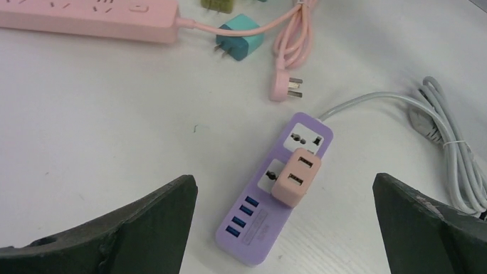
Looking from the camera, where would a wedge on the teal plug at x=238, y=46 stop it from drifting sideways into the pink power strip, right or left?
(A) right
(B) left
B
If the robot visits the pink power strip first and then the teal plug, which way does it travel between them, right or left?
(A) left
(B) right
B
